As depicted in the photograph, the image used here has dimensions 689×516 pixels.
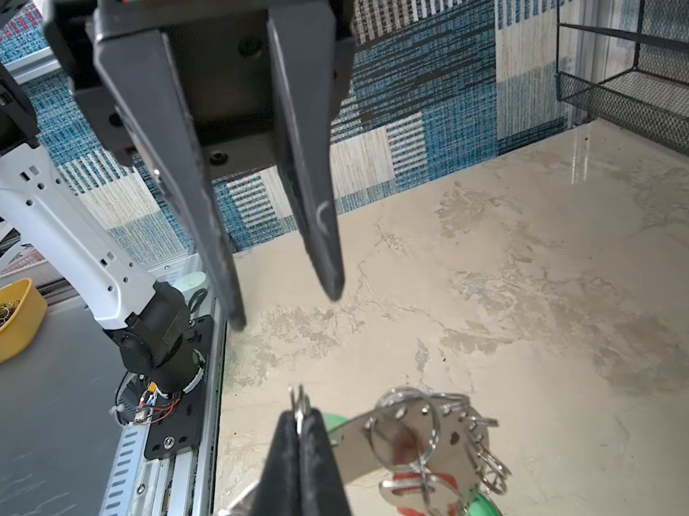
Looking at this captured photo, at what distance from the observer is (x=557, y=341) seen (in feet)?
1.41

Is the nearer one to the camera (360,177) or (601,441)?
(601,441)

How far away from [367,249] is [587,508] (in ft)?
1.23

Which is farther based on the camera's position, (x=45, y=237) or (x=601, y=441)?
(x=601, y=441)

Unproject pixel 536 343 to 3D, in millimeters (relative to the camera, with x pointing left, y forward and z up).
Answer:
(-201, 434, -83)

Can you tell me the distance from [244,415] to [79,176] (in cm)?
52.2

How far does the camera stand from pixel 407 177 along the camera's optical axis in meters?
0.77

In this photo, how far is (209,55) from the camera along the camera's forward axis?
114mm

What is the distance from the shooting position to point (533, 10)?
63.3 cm

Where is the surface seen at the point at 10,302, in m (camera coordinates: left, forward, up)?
(0.685, 0.688, -0.086)

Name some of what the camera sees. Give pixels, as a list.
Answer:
- flat grey metal disc (376, 445)

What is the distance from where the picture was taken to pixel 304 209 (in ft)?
0.35

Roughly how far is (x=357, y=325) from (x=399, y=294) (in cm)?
7.3

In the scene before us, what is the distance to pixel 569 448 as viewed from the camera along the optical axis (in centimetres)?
36.0

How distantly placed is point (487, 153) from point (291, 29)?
29.21 inches

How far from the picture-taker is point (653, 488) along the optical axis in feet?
1.08

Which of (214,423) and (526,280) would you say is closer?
(214,423)

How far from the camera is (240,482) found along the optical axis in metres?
0.40
